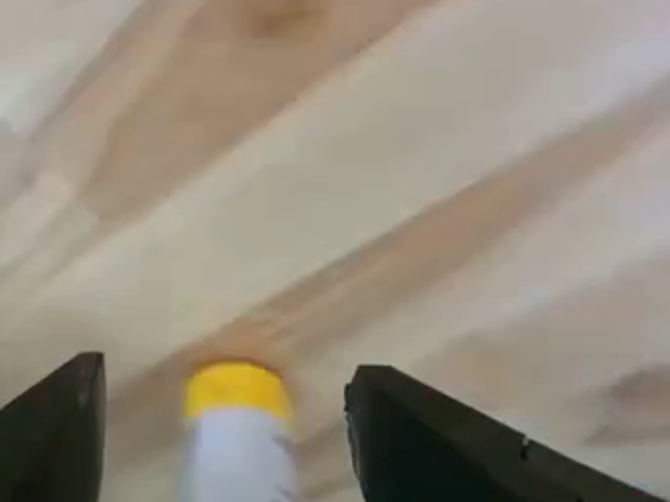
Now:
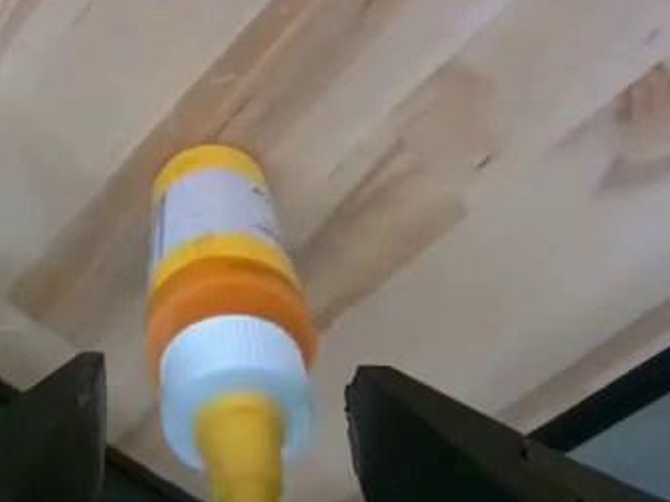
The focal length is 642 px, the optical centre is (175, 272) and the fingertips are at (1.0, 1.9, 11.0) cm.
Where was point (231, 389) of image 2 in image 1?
out of view
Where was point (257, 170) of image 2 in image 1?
[283, 396]
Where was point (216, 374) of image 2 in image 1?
out of view
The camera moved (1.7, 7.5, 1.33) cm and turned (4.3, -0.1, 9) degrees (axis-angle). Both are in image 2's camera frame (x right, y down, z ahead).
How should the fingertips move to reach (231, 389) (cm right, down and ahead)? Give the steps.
In image 1: out of view, so can't triangulate
Estimated depth: about 10.6 cm
Right of the camera = (x - centre x) * depth / focal length = (231 - 175) * 10.6 / 642 = 0.9 cm
Down from the camera = (y - centre y) * depth / focal length = (389 - 272) * 10.6 / 642 = 1.9 cm
From the fingertips = (right, down, depth) - fingertips = (0.9, 1.9, 10.6) - (1.0, 1.9, 11.0) = (-0.1, 0.0, -0.4) cm
Between the fingers? yes
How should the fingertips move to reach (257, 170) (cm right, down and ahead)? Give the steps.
In image 1: (283, 396)
Lens distortion: small
Without the rotation = (283, 396) rotated by (-4.3, 0.1, -9) degrees = (308, 428)
Disparity in y = 428 - 170 = 258 px
Pixels from centre = 428 - 272 = 156 px
Depth = (focal length * move down - pixels from centre * move ahead) / disparity = (642 * 7.5 - 156 * 1.33) / 258 = (4815 - 207.48) / 258 = 4607.52 / 258 = 17.9 cm
Right of the camera = (x - centre x) * depth / focal length = (257 - 175) * 17.9 / 642 = 2.3 cm
Down from the camera = (y - centre y) * depth / focal length = (170 - 272) * 17.9 / 642 = -2.8 cm
From the fingertips = (right, down, depth) - fingertips = (2.3, -2.8, 17.9) - (1.0, 1.9, 11.0) = (1.3, -4.7, 6.9) cm
Between the fingers? no
